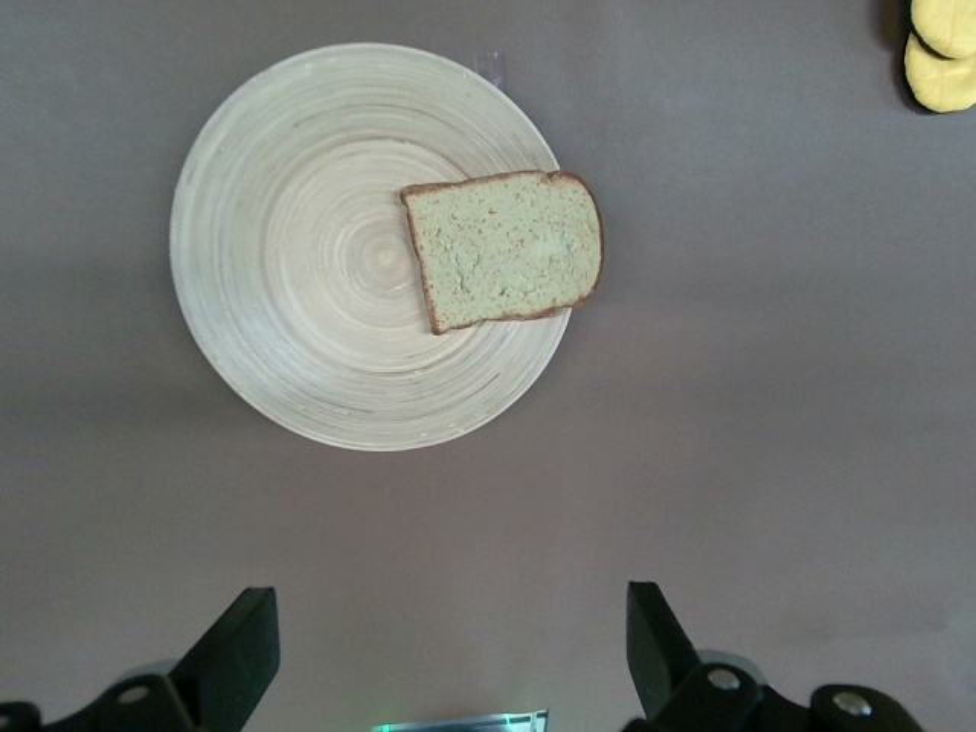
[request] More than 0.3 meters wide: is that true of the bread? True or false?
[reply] false
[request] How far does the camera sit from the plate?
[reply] I'd estimate 0.463 meters.
